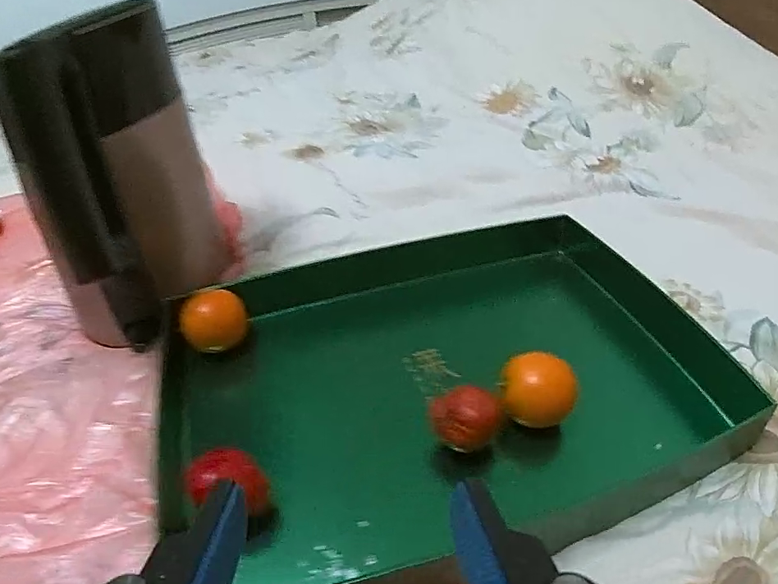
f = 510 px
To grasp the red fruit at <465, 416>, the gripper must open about 3 centimetres.
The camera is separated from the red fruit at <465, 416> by 22 centimetres.
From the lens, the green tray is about 29 centimetres away.
